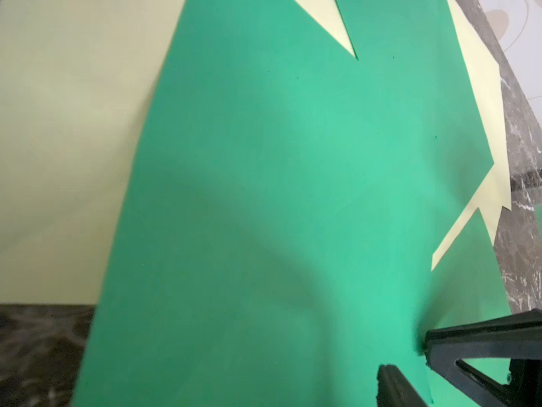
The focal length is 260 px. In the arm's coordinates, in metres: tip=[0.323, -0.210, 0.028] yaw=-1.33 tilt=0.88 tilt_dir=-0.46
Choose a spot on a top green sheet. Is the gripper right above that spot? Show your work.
Top green sheet: pixel (262, 200)
Spot straight below the gripper: (282, 363)
Error right in the image ≈ -0.013 m
Error up in the image ≈ 0.065 m
Image right, in the arm's axes = (cos(yaw), sin(yaw)) = (cos(-1.33), sin(-1.33)) = (0.238, -0.971)
Image up, in the arm's axes = (-sin(yaw), cos(yaw)) = (0.971, 0.238)
Move = error right × image right + error up × image up = -0.013 × (0.238, -0.971) + 0.065 × (0.971, 0.238) = (0.060, 0.028) m
Target = tip + move = (0.323, -0.210) + (0.060, 0.028) = (0.383, -0.182) m
Length of the move = √(0.060² + 0.028²) = 0.066 m
Lined up (within 0.02 m)? 0.066 ≥ 0.02, so no
